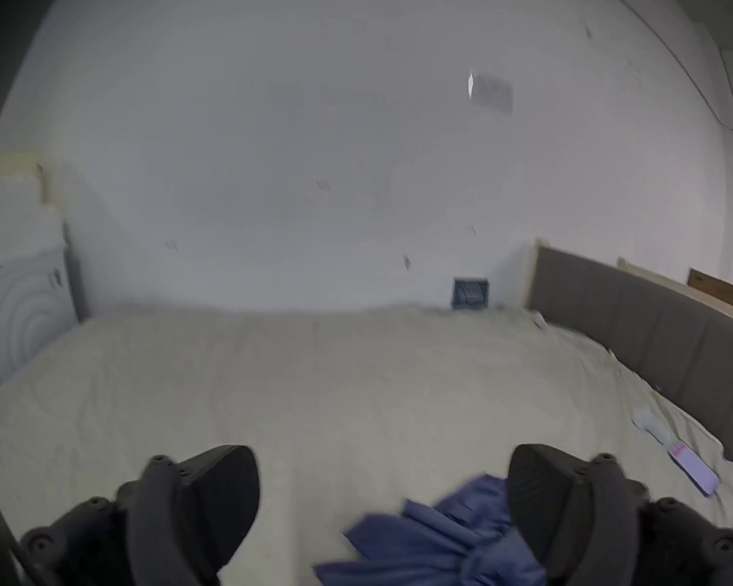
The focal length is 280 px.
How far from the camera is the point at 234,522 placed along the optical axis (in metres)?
0.063

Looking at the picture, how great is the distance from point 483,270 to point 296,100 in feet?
3.446

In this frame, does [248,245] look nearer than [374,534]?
No

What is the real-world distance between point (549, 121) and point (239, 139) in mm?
1378

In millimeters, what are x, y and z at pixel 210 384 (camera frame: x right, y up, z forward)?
(-367, -204, 560)

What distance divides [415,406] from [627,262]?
5.799ft

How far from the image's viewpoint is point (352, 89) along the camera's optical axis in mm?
899

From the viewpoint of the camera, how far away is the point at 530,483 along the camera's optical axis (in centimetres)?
6.9

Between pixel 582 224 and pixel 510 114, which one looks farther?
pixel 582 224

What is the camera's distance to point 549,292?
3.223 feet

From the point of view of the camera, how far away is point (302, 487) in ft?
1.103

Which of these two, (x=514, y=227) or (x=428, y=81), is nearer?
(x=428, y=81)

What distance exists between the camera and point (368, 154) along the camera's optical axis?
3.223 ft

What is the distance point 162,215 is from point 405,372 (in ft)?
3.640

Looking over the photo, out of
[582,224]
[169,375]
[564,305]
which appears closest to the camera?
[169,375]

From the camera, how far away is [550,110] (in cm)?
98.1

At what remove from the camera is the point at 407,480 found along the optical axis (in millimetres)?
357

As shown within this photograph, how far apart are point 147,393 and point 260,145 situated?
2.940 feet

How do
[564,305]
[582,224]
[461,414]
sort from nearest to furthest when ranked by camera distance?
[461,414] < [564,305] < [582,224]

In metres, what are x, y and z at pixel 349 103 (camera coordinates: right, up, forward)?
(-0.074, 0.728, 0.916)

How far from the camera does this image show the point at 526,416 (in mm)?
480

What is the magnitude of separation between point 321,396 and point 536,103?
1.506m

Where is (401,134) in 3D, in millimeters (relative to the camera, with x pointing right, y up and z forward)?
(127, 622, 973)
